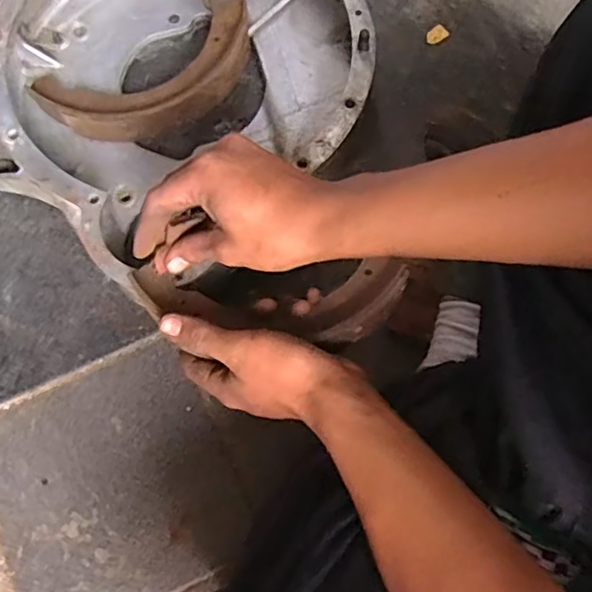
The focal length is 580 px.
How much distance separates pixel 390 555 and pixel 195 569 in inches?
9.05

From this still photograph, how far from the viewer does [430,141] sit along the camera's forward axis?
0.478 metres

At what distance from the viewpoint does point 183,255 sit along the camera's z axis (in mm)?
415

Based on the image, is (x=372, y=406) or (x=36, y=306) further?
(x=36, y=306)

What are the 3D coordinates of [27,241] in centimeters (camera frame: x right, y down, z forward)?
(-25.2, -5.2, 55.7)

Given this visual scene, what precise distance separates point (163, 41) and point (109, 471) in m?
0.429

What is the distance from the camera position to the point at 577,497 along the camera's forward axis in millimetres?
371

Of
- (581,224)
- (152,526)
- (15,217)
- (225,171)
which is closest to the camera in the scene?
(581,224)

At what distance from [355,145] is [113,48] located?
265 millimetres

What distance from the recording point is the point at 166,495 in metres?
0.498

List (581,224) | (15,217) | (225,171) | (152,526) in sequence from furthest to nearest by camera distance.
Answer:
(15,217)
(152,526)
(225,171)
(581,224)

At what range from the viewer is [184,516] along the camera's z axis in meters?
0.494

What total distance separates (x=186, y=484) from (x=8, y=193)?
0.322 m

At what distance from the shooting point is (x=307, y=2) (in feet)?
1.948

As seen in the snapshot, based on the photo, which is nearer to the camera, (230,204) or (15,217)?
(230,204)

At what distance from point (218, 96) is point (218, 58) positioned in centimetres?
3.9

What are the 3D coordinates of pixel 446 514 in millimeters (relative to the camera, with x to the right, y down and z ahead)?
(81, 117, 310)

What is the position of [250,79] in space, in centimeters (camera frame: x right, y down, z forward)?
(-4.6, -21.9, 59.2)

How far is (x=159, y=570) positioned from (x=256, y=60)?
483 millimetres

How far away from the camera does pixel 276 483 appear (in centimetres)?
50.2

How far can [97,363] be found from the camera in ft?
1.714

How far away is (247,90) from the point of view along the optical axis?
0.589 m

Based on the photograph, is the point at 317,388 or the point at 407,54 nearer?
the point at 317,388
